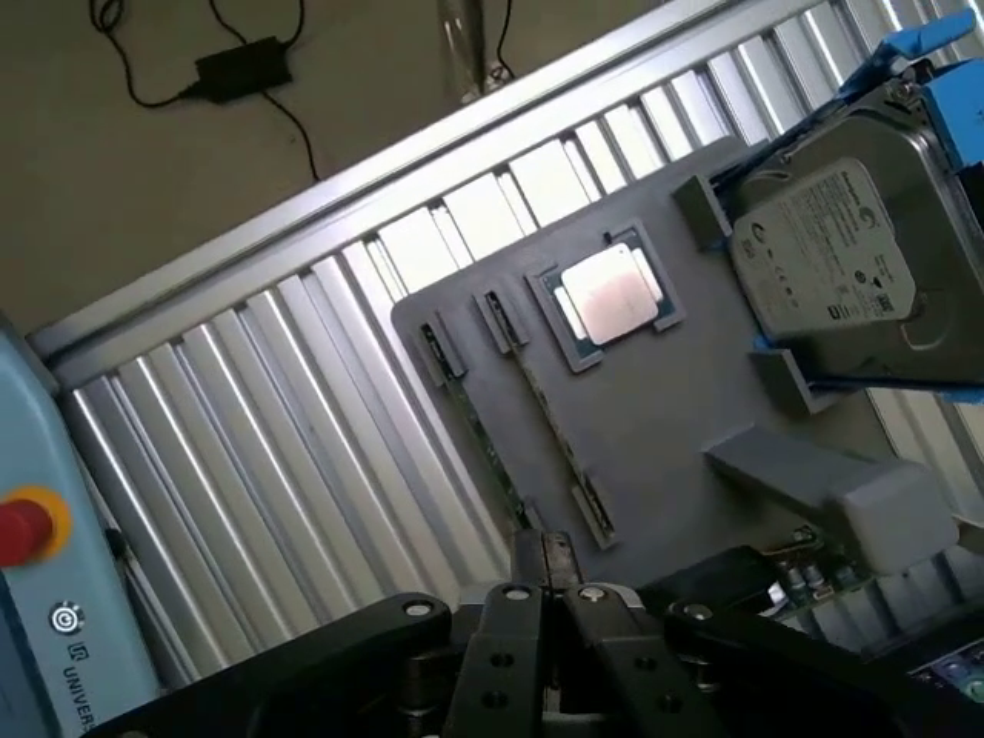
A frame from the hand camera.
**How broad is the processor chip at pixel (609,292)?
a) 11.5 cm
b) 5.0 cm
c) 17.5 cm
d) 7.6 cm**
b

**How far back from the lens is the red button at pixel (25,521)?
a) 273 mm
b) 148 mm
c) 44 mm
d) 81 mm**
a

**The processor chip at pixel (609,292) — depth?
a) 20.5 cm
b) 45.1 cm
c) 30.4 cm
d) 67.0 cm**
c

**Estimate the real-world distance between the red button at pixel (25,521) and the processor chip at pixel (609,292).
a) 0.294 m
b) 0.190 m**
a

